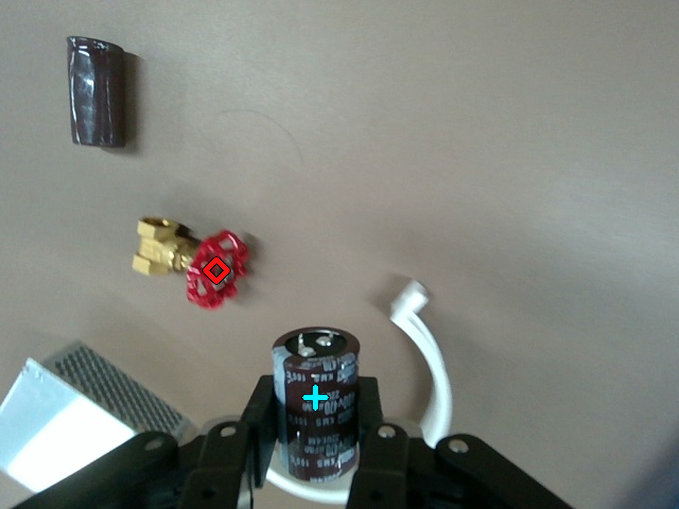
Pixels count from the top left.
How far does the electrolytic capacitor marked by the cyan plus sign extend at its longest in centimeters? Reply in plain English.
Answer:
around 5.2 centimetres
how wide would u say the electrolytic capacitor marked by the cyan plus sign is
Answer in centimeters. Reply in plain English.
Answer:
Just about 2.6 centimetres.
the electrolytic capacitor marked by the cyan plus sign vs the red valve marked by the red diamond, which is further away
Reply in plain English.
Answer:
The red valve is farther.
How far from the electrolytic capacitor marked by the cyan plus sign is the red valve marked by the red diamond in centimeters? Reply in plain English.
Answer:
It's about 14.0 centimetres.
